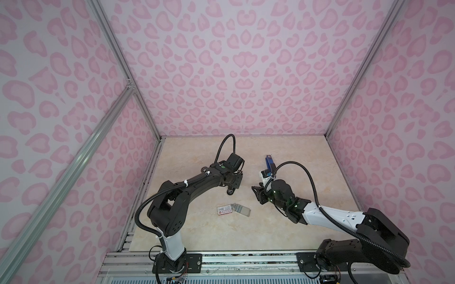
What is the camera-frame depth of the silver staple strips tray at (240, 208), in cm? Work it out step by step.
Real size ≈ 10.7 cm
Edge pixels: (230, 205), (250, 212)
Apparent size = √((250 − 230)² + (212 − 205)²) = 21 px
Focal length ≈ 180 px
Depth = focal length × real size ÷ apparent size = 180 × 10.7 ÷ 21 = 91.7 cm
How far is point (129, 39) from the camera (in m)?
0.800
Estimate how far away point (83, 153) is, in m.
0.631
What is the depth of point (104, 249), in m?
0.764
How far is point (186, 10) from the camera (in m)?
0.740
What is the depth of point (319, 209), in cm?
57.0
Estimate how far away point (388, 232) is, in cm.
46.4
